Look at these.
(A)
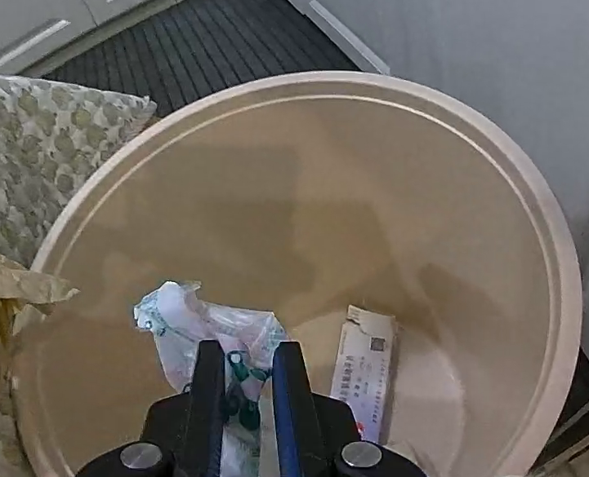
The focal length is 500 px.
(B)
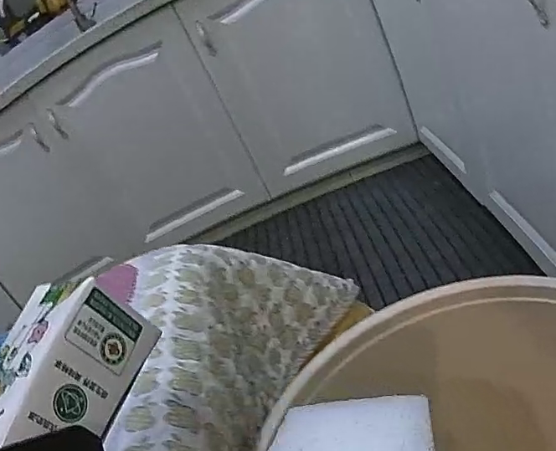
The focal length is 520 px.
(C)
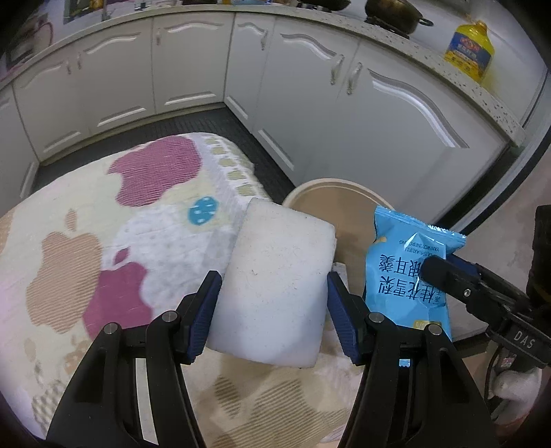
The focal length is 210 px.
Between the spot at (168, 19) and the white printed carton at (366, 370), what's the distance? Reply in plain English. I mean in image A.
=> The distance separating the spot at (168, 19) and the white printed carton at (366, 370) is roughly 1.199 metres.
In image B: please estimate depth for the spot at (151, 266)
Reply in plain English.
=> The camera sees the spot at (151, 266) at a depth of 0.383 metres.
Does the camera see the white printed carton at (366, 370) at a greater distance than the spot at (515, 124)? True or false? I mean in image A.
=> False.
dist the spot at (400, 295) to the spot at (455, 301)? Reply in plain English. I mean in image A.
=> Taking depth into account, the spot at (400, 295) and the spot at (455, 301) are 0.071 metres apart.
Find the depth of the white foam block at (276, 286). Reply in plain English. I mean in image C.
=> Along the camera's viewing axis, the white foam block at (276, 286) is 0.104 metres out.
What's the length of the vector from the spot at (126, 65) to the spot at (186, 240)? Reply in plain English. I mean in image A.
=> In the real scene, the spot at (126, 65) and the spot at (186, 240) are separated by 1.047 metres, point to point.
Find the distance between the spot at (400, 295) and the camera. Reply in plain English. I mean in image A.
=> The spot at (400, 295) has a depth from the camera of 0.427 metres.
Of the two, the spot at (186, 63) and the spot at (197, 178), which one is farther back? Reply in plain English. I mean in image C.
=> Of the spot at (186, 63) and the spot at (197, 178), the one farther from the camera is the spot at (186, 63).
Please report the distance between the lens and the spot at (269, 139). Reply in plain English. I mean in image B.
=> The camera sees the spot at (269, 139) at a depth of 1.468 metres.
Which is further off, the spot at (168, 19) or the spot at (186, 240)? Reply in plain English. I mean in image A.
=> Between the spot at (168, 19) and the spot at (186, 240), the greater distance from the camera belongs to the spot at (168, 19).
